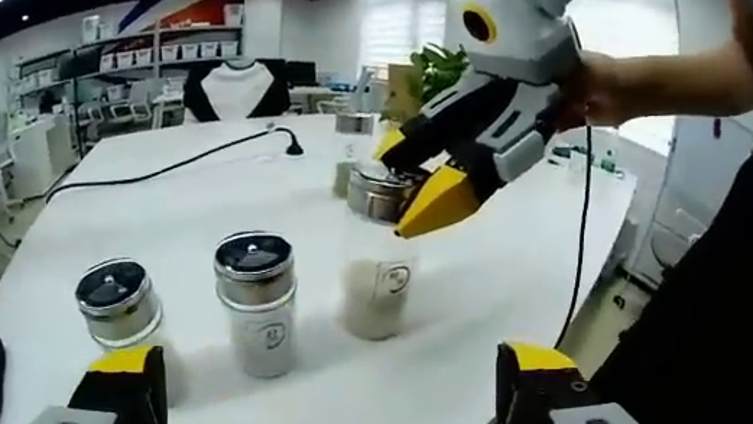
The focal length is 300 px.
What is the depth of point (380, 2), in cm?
329.0
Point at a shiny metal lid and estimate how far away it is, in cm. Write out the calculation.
Position in the image: (350, 123)
Edges: (336, 123), (373, 123)
Apparent size = 373 - 336 = 37 px
True size ≈ 5.4 cm
Distance = focal length · true size / apparent size = 300 · 5.4 / 37 = 43.8 cm
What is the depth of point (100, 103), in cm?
322.1
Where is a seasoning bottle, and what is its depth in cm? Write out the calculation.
Position in the image: (379, 261)
Edges: (344, 249), (415, 254)
Apparent size = √((415 - 344)² + (254 - 249)²) = 71 px
True size ≈ 4.6 cm
Distance = focal length · true size / apparent size = 300 · 4.6 / 71 = 19.4 cm
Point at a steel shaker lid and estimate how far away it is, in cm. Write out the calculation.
Position in the image: (255, 255)
Edges: (216, 256), (291, 256)
Apparent size = 291 - 216 = 75 px
True size ≈ 4.0 cm
Distance = focal length · true size / apparent size = 300 · 4.0 / 75 = 16.0 cm
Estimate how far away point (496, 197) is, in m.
0.509
